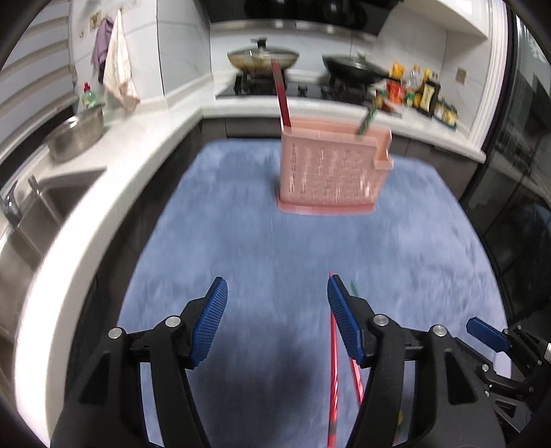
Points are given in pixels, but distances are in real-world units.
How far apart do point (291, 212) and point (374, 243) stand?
0.497ft

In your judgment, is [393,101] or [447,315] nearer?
[447,315]

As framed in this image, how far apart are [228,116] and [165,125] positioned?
0.23 m

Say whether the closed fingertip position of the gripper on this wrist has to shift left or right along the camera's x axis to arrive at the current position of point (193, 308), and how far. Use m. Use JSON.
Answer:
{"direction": "left", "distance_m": 0.037}

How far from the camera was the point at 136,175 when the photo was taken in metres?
0.34

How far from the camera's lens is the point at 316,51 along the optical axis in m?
0.86

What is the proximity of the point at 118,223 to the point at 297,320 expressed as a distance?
1.075 feet

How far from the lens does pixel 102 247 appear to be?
0.831ft

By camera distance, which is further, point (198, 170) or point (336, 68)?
point (336, 68)

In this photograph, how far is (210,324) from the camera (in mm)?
87

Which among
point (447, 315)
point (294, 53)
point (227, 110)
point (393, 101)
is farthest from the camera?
point (393, 101)

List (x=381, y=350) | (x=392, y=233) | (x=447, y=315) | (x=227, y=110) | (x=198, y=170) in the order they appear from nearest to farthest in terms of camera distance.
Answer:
1. (x=381, y=350)
2. (x=447, y=315)
3. (x=392, y=233)
4. (x=198, y=170)
5. (x=227, y=110)

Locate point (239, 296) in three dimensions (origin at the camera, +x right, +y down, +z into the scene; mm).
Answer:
(-47, 94, 261)

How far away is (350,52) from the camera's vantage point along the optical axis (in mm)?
842

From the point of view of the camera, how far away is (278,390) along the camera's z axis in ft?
0.60

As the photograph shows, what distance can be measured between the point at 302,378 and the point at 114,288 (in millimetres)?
339

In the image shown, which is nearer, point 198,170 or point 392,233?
point 392,233

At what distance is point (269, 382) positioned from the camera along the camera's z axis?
0.624 feet

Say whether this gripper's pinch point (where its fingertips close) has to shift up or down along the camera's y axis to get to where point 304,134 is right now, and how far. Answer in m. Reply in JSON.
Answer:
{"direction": "up", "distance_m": 0.151}

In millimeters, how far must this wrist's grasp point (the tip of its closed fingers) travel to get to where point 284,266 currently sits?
166

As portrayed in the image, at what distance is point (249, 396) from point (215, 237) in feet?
0.77

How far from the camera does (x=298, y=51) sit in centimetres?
87.3

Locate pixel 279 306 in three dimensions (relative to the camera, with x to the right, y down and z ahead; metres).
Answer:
(0.004, 0.104, 0.254)

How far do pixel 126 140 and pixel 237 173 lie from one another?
0.37 meters

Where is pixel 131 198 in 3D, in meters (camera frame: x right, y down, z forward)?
(-0.271, -0.047, 0.328)

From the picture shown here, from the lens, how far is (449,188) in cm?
81.4

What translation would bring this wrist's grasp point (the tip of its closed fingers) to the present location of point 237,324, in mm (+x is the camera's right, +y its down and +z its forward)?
(-46, 89, 106)
